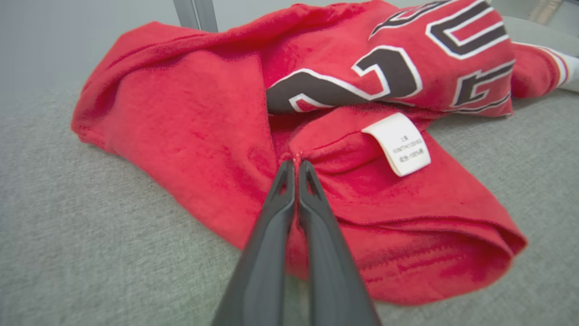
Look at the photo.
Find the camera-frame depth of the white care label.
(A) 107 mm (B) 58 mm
A
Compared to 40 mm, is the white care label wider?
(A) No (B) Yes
A
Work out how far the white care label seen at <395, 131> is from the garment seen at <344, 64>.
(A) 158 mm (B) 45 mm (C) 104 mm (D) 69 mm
B
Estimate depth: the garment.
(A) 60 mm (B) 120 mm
B
